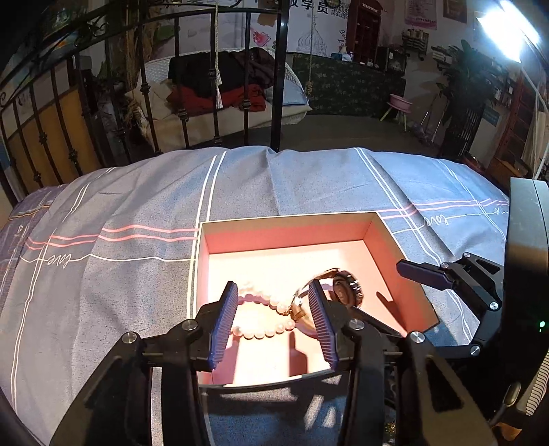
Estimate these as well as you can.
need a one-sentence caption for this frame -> A black two-fingered gripper reaches into an open pink-lined box of jewellery-like items on a blue-grey bedspread.
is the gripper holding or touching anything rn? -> The jaws are open over the box, and a rounded band-like item sits by the right fingertip, but I can't tell if they're touching.
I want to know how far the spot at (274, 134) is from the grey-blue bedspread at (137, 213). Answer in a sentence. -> It's about 67.2cm.
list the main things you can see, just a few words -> open box, string of pink beads, rounded band-like item, blue-grey bedspread, black metal railing, clothes pile, gripper
